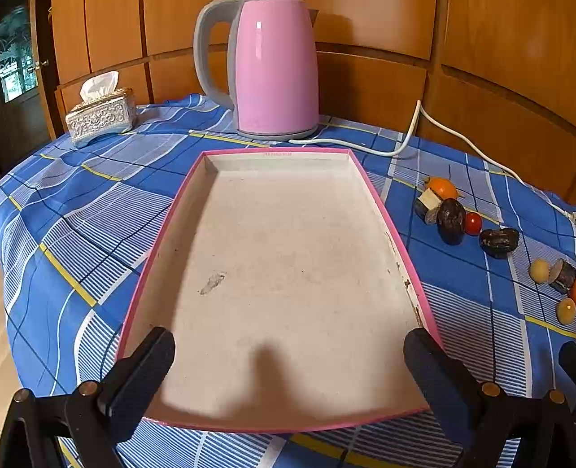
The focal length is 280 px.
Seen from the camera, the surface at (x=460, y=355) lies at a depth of 15.7 cm.
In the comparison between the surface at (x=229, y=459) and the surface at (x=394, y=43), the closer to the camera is the surface at (x=229, y=459).
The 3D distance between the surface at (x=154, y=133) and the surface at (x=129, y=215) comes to 29.5 cm.
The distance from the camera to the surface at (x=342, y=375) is 15.1 cm.
